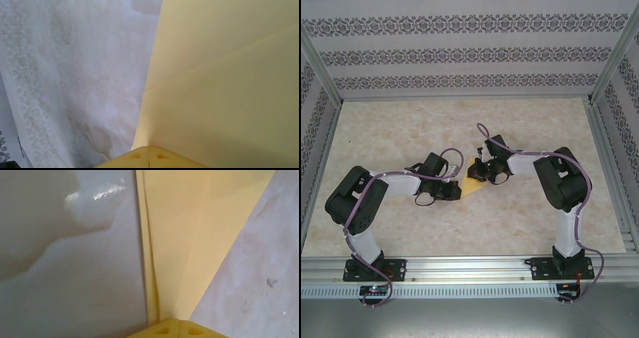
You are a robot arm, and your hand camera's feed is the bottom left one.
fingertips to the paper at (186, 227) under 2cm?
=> nope
